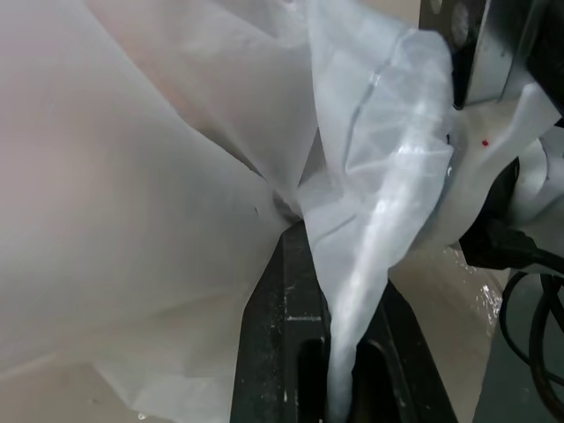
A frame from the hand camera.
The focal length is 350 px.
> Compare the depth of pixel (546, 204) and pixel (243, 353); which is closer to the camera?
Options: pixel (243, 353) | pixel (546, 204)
pixel (243, 353)
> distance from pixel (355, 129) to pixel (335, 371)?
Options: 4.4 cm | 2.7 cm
4.4 cm
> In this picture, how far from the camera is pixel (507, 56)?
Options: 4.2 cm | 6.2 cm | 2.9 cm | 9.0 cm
6.2 cm
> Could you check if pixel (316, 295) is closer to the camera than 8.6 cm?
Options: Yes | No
Yes
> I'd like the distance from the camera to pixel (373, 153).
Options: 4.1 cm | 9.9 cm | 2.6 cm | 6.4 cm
6.4 cm
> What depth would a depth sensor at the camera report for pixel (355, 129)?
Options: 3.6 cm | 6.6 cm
6.6 cm
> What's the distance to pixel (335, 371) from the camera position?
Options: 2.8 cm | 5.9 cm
5.9 cm
